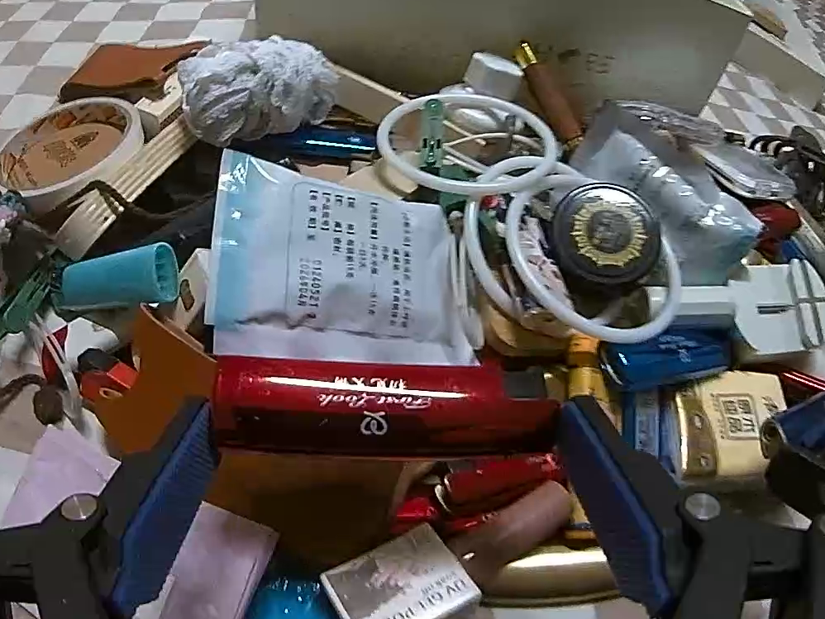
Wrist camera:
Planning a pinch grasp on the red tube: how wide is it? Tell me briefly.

Looks like 0.8 inches.

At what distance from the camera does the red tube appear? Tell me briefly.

I'd estimate 3.8 inches.

